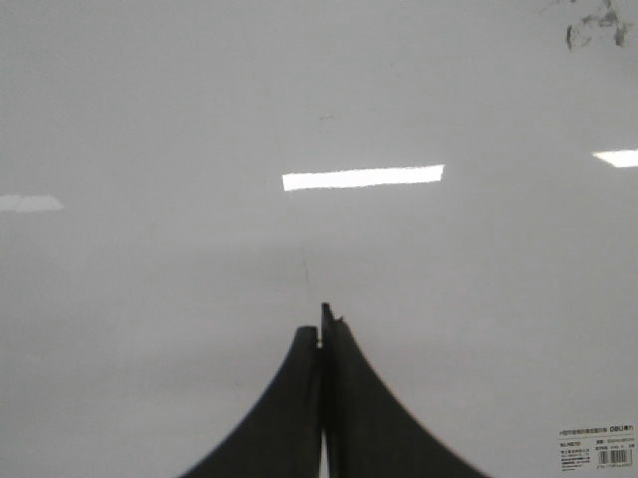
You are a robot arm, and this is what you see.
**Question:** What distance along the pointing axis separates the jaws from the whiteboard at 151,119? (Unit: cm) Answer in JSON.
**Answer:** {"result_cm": 22.5}

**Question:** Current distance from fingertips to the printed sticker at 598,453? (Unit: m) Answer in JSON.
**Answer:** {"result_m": 0.289}

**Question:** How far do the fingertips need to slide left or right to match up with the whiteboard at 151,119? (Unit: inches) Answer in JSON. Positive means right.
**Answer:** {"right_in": -4.4}

